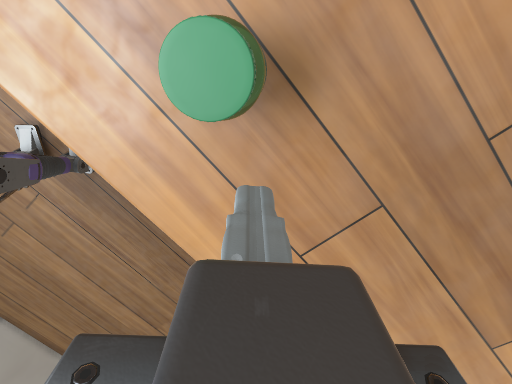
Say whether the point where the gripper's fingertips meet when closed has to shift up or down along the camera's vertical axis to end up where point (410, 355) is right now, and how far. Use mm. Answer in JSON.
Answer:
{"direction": "down", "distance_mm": 31}

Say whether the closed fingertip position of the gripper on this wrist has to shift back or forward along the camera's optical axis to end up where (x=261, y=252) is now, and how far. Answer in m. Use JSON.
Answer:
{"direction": "back", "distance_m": 0.063}

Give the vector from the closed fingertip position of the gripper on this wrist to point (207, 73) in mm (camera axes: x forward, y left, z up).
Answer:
(-17, 26, 70)

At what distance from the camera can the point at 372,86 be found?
0.730ft

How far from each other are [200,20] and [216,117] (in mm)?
49

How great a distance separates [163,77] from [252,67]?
0.051 m

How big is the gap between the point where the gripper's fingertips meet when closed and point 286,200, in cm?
10.7

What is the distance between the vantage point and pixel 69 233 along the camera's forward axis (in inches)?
50.32

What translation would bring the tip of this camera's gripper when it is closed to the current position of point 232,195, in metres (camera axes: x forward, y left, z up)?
(0.103, 0.022, 0.000)

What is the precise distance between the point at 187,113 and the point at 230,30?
0.050 meters

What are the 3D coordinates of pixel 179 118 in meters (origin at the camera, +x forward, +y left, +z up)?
(0.243, 0.068, 0.065)

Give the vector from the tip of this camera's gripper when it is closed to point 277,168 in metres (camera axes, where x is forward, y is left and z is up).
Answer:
(0.088, -0.022, 0.026)

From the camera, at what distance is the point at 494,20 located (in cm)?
19.9

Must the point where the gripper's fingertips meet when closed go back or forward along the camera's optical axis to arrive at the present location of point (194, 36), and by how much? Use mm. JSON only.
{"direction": "back", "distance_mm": 24}

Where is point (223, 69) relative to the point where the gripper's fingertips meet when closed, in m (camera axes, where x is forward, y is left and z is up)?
(-0.018, 0.017, 0.071)

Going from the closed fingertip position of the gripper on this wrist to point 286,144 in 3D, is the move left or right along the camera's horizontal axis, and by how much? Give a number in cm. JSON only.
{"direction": "right", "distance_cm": 2.9}

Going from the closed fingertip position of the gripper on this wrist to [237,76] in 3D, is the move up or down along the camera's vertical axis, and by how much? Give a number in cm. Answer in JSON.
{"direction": "up", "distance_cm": 6.8}

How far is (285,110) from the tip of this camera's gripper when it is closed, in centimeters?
10.2

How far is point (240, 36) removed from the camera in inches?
5.64

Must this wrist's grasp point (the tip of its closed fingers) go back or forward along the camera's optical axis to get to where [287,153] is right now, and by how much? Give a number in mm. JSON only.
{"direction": "forward", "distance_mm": 82}
